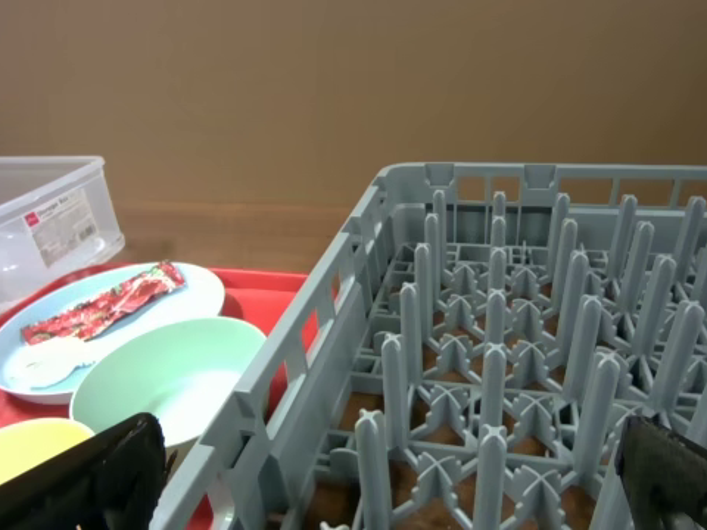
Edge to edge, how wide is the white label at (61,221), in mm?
63 mm
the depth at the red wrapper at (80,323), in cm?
41.0 cm or so.
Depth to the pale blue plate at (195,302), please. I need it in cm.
I'd say 43.9 cm.
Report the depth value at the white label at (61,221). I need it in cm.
I'd estimate 48.3 cm.
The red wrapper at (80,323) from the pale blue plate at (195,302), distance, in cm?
Estimated: 9.4 cm.
